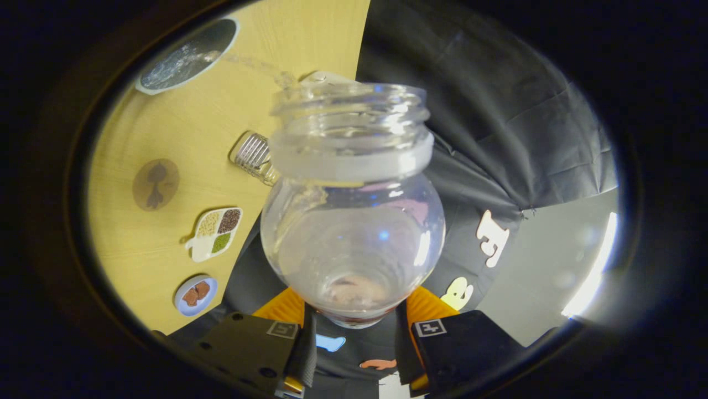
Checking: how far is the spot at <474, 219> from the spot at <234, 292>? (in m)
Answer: 1.260 m.
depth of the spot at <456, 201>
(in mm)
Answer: 837 mm.
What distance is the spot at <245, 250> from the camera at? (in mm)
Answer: 613 mm.
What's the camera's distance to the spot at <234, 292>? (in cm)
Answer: 56.4 cm.
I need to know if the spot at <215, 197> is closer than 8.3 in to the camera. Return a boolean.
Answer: False
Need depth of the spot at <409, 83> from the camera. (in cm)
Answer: 59.6 cm.
